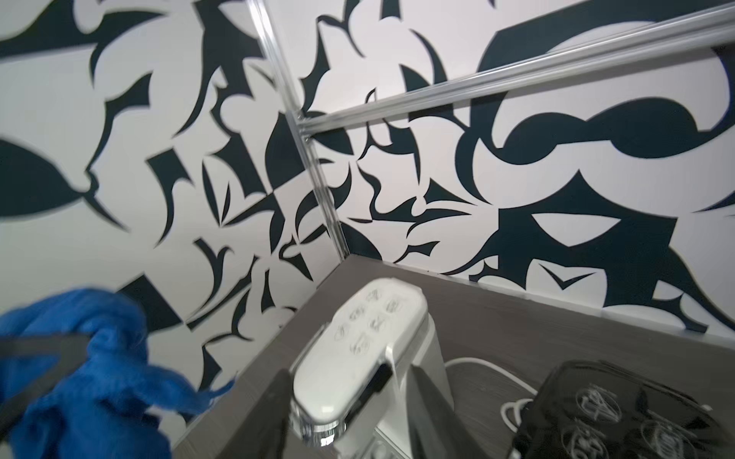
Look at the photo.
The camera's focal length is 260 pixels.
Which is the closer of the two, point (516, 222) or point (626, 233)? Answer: point (626, 233)
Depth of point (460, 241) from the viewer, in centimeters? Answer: 60.9
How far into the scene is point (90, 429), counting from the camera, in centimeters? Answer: 13.9
